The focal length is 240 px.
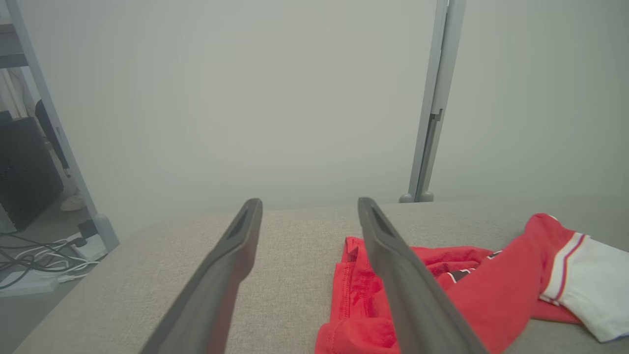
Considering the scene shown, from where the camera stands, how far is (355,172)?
2.442 feet

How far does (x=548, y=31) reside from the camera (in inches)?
23.74

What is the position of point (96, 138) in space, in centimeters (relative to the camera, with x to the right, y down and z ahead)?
(-58.8, -13.4, 62.8)

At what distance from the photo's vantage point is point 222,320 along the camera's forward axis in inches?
2.57

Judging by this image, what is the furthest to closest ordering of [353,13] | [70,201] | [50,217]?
1. [70,201]
2. [50,217]
3. [353,13]

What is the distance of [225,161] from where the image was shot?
2.267 feet

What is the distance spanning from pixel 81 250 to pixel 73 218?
1.465 ft

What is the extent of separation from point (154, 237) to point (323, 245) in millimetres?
295

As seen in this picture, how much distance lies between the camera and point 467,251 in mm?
300

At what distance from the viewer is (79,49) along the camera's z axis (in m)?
0.54

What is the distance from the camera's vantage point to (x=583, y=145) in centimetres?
74.9

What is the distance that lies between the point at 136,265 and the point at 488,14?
3.037ft

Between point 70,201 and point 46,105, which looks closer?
point 46,105

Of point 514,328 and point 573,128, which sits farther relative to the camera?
point 573,128

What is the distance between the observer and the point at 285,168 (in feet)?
2.36

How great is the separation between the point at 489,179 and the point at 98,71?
1.16 meters

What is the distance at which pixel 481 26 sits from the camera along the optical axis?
59.7 centimetres

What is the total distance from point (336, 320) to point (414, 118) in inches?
24.60

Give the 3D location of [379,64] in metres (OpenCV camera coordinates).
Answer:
(0.169, -0.322, 0.621)

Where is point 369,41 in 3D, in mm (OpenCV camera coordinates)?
(138, -368, 596)

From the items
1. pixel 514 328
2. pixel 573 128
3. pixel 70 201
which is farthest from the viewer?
pixel 70 201

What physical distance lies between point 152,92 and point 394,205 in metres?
0.64

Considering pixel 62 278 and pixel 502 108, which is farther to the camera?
pixel 62 278
